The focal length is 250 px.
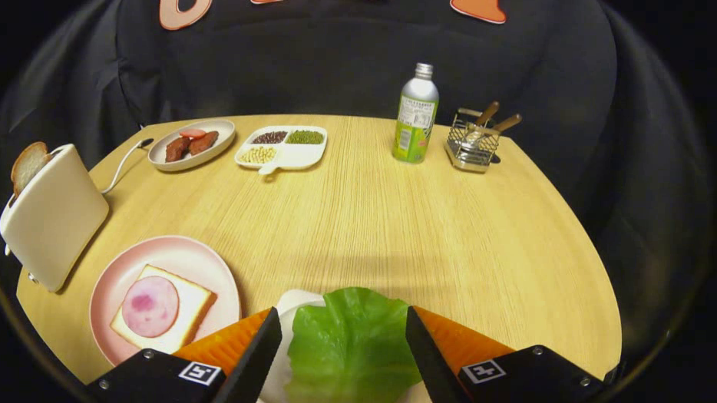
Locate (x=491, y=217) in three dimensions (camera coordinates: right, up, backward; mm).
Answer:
(189, -24, -322)

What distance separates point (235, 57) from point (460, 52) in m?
0.642

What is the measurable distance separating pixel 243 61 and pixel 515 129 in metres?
0.851

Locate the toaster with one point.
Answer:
(54, 216)

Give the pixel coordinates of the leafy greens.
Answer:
(351, 358)

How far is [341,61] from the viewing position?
0.572m

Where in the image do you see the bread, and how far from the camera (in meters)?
(190,310), 0.176 meters

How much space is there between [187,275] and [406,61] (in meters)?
0.682

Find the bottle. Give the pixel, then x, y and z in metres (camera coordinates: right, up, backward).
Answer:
(416, 115), at (0.090, 0.152, -0.360)

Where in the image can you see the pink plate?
[112, 285]

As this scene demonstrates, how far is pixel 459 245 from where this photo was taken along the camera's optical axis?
0.933 feet

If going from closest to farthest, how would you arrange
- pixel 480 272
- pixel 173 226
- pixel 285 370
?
pixel 285 370
pixel 480 272
pixel 173 226

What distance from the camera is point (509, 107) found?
1.942ft

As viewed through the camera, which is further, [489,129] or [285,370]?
[489,129]

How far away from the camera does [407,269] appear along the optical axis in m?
0.260

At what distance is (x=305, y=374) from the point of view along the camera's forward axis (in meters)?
0.126

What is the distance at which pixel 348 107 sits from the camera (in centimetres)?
67.0

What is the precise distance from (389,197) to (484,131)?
0.202 m

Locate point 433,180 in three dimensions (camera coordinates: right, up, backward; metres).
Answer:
(0.118, 0.038, -0.385)

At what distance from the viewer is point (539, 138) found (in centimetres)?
63.5

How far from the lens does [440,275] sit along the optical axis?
252 mm

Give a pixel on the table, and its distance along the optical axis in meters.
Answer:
(384, 209), 0.332 meters

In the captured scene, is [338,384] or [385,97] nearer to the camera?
[338,384]
